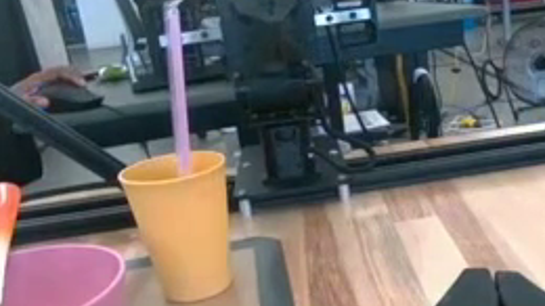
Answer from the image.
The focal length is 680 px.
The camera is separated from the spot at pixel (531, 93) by 167 in.
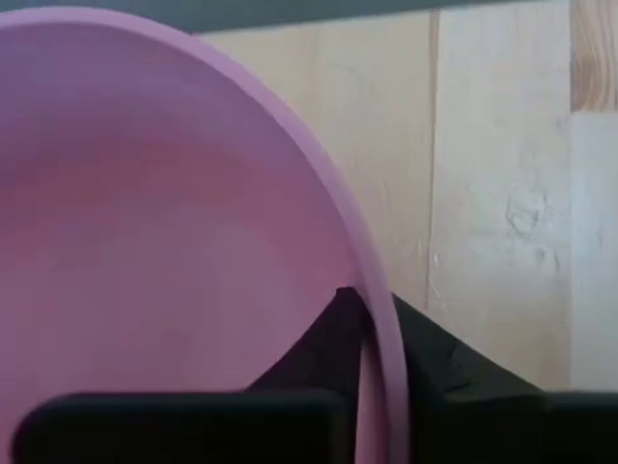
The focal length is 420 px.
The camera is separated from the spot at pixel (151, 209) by 5 in.
